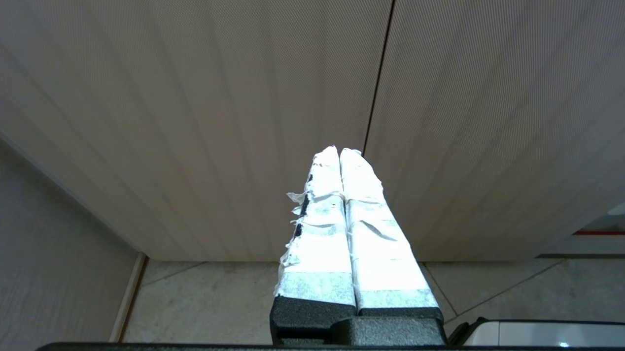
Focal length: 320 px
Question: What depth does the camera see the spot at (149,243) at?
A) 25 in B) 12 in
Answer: A

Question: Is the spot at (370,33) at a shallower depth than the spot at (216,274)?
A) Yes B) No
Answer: A

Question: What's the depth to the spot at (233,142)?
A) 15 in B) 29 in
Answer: A

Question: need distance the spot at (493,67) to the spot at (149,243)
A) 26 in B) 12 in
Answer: A

